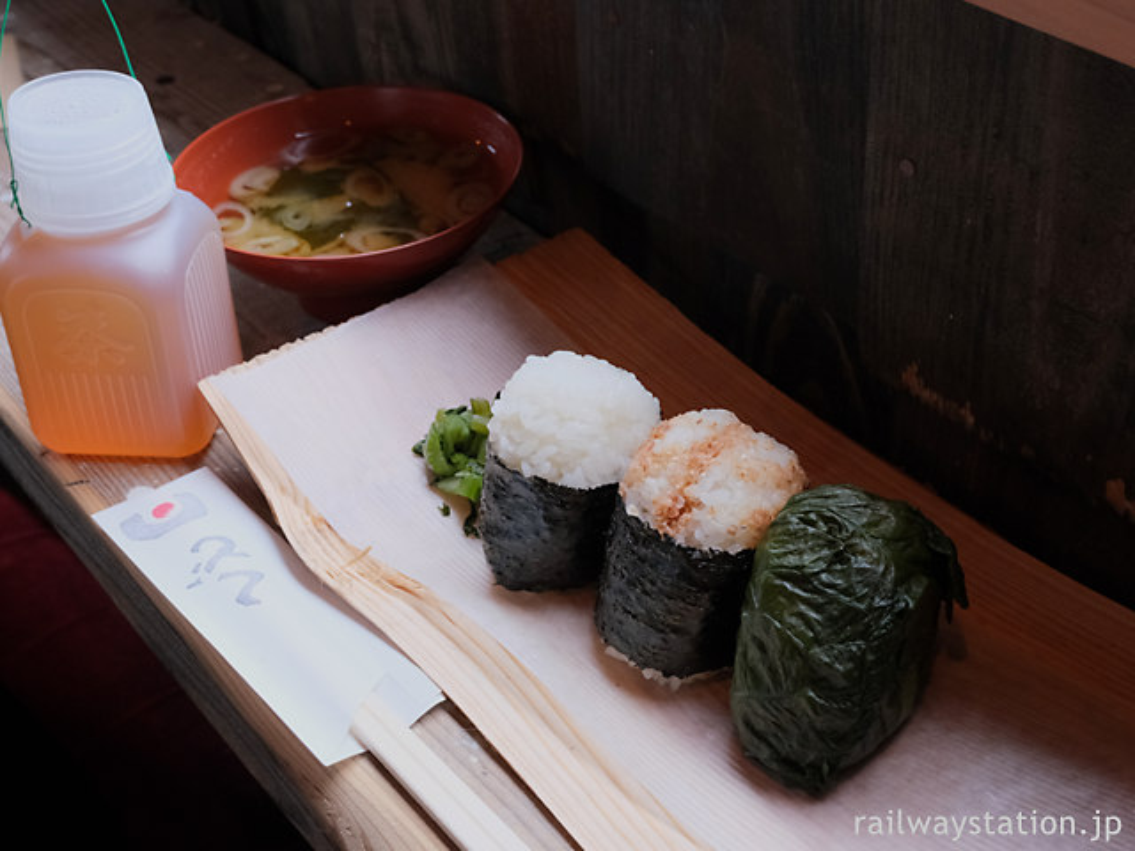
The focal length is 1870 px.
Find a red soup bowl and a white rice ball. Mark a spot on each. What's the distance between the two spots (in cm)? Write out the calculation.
Red soup bowl: at (334, 139), depth ≈ 69.0 cm
White rice ball: at (710, 481), depth ≈ 49.7 cm
Offset across the image ≈ 17.3 cm
Depth offset = 69.0 - 49.7 = 19.3 cm
Straight-line distance = √(offset across the image² + depth offset²) = √(17.3² + 19.3²) = 25.9 cm
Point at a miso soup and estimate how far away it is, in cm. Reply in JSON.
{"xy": [355, 194], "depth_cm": 66.6}
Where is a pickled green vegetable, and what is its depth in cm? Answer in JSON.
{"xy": [458, 452], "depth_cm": 57.0}
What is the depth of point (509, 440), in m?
0.524
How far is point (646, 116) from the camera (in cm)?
60.5
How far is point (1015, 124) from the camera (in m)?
0.487
